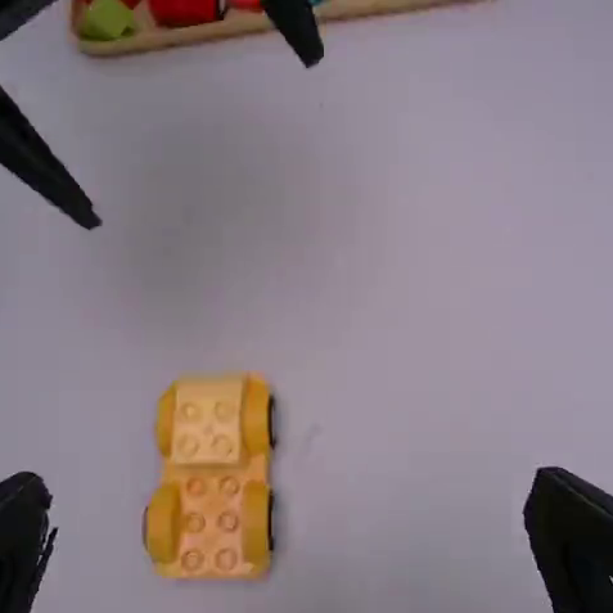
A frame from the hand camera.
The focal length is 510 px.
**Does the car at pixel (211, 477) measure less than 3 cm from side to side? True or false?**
False.

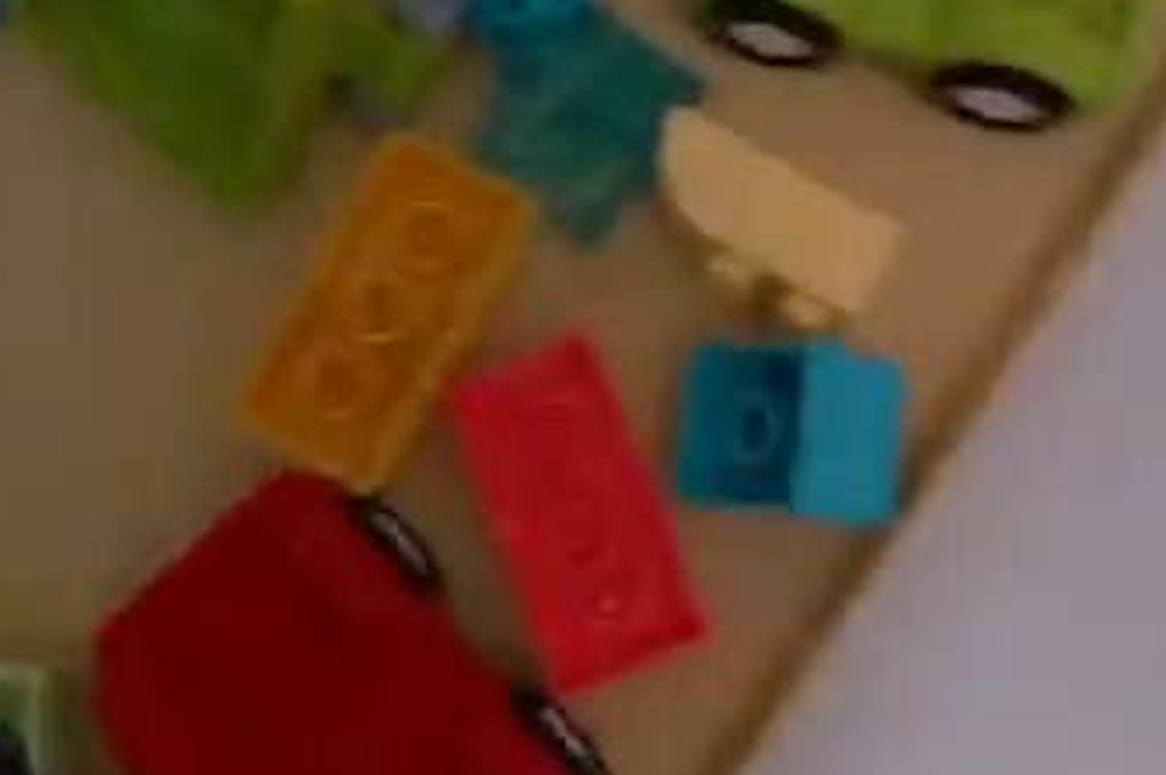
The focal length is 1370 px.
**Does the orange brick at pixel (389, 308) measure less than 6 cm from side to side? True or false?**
True.

